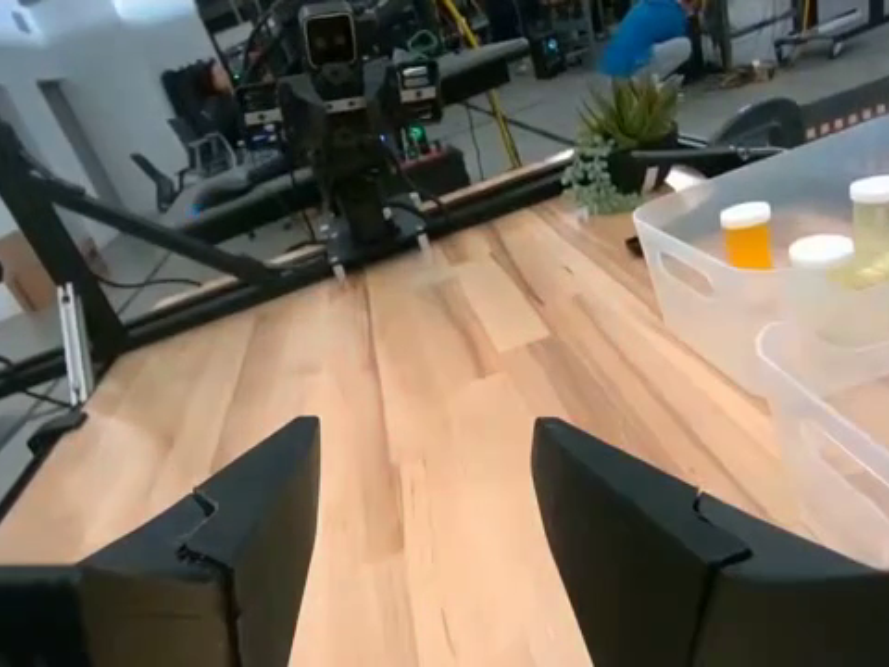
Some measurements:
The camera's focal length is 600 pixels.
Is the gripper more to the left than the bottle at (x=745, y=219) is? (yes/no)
yes
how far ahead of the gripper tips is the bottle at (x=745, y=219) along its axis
roughly 26.5 cm
